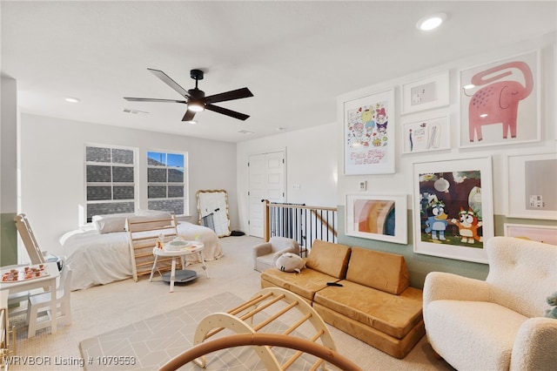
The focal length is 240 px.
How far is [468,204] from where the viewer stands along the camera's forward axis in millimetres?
2346

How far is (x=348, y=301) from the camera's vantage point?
89.7 inches

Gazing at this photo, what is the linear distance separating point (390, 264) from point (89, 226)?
5.05m

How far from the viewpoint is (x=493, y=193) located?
7.28ft

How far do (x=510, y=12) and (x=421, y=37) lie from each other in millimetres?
553

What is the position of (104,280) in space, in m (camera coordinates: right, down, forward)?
(-2.48, 1.36, 3.45)

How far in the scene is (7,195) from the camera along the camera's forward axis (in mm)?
2662

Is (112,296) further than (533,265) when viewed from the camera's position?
Yes

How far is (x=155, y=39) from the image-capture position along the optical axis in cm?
204

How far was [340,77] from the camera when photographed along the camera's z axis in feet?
9.17

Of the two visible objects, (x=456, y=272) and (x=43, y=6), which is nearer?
(x=43, y=6)

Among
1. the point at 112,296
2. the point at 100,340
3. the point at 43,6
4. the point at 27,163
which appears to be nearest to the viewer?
the point at 43,6

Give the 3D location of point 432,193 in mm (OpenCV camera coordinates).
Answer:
(1622, 87, 2557)

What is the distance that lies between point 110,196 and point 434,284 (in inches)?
222

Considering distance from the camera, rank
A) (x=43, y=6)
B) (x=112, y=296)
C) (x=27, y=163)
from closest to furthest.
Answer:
(x=43, y=6) → (x=112, y=296) → (x=27, y=163)

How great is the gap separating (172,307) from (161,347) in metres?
0.72

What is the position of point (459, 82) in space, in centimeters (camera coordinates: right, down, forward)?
(181, -103, 243)

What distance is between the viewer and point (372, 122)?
9.89 feet

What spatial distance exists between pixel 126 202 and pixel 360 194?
15.7ft

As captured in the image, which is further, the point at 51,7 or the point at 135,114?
the point at 135,114

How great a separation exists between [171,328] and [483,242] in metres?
3.06

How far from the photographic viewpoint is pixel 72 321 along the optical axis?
8.06ft

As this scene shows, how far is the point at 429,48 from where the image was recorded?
2213 mm
